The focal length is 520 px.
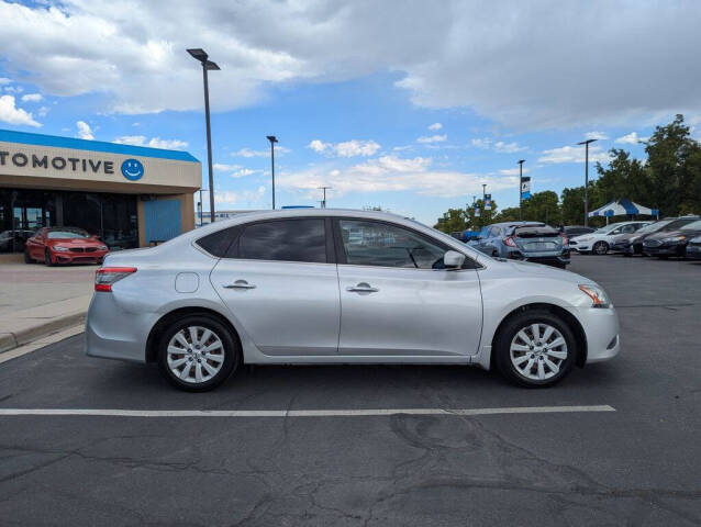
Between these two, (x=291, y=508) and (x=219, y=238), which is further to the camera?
(x=219, y=238)

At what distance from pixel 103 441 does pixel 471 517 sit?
8.27 ft

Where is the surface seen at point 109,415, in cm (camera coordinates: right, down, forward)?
(-191, 121, 413)

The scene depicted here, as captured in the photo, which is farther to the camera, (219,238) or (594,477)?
(219,238)

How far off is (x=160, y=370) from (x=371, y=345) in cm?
188

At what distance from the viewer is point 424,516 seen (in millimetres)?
2613

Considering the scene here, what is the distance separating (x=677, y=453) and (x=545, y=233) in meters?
11.1

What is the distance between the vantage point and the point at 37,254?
2008cm

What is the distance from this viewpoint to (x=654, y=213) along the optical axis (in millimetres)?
33062

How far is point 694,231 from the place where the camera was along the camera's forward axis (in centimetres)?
1834

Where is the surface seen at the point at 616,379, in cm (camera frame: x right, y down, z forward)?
(250, 109, 488)

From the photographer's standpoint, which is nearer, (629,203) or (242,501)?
(242,501)

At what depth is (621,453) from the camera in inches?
129

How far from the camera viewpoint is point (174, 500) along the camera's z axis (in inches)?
110

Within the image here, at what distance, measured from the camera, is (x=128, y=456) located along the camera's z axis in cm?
336

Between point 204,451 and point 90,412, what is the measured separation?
1407 millimetres

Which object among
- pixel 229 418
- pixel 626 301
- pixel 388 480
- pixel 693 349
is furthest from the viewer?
pixel 626 301

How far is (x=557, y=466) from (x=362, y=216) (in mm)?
2568

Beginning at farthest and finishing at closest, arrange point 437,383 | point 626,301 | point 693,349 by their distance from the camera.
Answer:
point 626,301 > point 693,349 > point 437,383

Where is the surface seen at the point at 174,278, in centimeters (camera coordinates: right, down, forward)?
(-152, 13, 450)

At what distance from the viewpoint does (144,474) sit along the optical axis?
10.1ft

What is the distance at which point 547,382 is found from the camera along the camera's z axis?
457cm

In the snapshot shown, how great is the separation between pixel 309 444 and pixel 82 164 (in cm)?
2275
